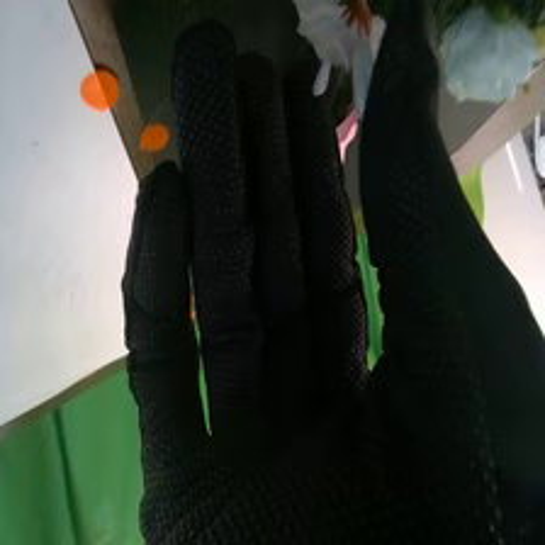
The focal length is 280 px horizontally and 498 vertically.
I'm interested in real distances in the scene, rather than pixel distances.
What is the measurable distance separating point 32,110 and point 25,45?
0.74 inches

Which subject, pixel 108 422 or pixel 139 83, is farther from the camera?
pixel 108 422

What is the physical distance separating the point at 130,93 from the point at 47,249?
87 millimetres

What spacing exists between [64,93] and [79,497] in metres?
1.36

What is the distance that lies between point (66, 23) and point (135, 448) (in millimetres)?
1313

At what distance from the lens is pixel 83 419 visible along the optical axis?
1.16 m

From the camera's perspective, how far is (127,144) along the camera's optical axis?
0.423 feet

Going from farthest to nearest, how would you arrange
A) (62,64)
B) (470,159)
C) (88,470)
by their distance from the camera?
(88,470) → (470,159) → (62,64)

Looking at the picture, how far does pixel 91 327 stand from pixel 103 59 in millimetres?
203

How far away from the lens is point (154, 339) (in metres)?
0.08

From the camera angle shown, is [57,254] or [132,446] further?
[132,446]

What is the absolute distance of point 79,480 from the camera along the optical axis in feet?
3.68

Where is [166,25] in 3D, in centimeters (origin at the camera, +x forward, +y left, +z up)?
(10.0, 4.0, 5.1)

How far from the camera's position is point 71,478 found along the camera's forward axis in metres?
1.11

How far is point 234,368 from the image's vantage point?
87 millimetres

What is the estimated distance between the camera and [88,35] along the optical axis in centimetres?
9.1

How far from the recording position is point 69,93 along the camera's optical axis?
10.1 centimetres

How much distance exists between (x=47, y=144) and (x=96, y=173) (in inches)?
0.89

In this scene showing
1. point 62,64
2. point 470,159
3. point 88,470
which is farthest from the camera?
point 88,470

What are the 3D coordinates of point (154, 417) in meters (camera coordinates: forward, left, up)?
(0.084, 0.037, -0.025)

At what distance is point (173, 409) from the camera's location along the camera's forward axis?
84mm

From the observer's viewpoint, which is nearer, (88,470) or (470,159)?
(470,159)

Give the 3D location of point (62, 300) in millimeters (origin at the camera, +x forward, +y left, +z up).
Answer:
(198, 155, -12)
